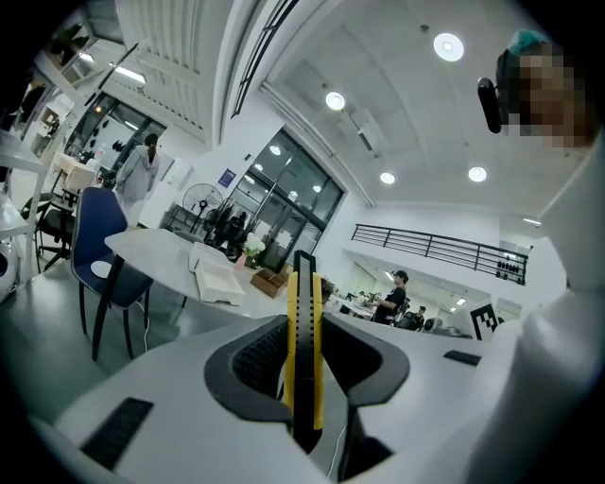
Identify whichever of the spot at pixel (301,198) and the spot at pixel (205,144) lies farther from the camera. the spot at pixel (301,198)
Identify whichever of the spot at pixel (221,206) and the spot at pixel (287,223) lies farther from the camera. the spot at pixel (287,223)
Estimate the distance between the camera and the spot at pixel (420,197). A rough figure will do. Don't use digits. four hundred forty-six centimetres
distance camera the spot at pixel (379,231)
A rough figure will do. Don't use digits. five hundred twenty-seven centimetres
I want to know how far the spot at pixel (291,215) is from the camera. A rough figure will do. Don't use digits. four hundred eighty-eight centimetres
